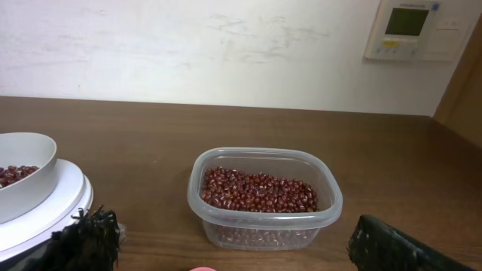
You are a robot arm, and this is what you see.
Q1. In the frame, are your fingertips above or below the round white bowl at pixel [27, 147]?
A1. below

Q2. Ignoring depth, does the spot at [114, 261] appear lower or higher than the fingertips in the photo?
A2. lower

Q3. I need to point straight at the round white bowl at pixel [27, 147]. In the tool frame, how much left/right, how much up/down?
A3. 261 mm to the left; 67 mm down

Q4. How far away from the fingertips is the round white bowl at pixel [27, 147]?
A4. around 330 mm

